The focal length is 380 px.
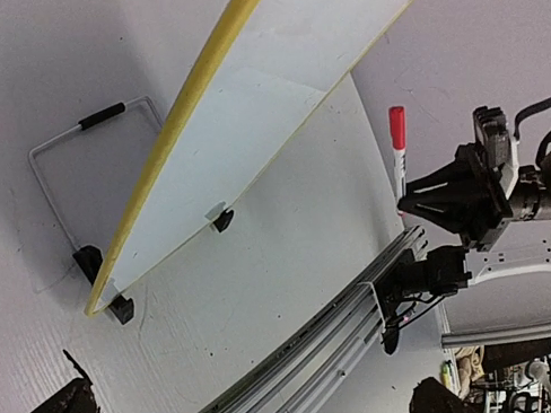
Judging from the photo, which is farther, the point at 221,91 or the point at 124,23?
the point at 124,23

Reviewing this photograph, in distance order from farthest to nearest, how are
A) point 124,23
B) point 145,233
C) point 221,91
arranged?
point 124,23 > point 145,233 > point 221,91

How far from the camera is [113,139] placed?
357 millimetres

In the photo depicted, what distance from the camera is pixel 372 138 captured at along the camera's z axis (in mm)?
839

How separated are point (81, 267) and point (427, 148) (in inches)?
29.56

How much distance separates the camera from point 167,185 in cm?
16.9

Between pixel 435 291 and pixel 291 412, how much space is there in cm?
35.5

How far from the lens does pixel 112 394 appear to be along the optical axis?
0.29m

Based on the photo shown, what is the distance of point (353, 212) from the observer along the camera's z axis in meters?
0.69

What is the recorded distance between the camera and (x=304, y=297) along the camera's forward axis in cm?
52.3

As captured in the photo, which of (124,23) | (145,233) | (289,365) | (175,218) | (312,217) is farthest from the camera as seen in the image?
(312,217)

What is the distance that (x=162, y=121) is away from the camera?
16.01 inches

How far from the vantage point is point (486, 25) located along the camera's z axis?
679mm

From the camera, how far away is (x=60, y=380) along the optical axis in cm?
26.1

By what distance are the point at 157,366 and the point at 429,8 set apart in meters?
0.86

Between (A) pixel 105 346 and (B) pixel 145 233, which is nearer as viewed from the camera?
(B) pixel 145 233

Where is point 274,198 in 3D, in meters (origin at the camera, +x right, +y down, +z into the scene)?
(-0.001, -0.012, 0.527)

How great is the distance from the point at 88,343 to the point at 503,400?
385.2 cm

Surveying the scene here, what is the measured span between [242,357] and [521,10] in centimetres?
83.2

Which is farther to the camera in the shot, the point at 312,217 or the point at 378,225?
the point at 378,225

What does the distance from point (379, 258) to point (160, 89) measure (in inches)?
20.24

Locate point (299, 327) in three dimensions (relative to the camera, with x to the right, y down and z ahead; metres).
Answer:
(0.034, 0.164, 0.502)

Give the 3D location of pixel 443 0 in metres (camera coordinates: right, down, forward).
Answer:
(0.378, -0.456, 0.718)
